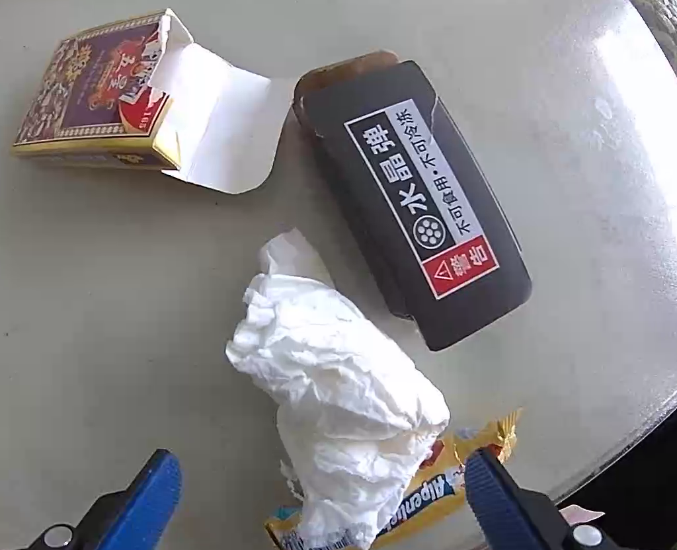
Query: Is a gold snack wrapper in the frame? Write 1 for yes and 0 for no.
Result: 1
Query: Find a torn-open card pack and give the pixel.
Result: (96, 97)
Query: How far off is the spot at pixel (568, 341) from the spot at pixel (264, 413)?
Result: 142 millimetres
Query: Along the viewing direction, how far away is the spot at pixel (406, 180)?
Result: 135 millimetres
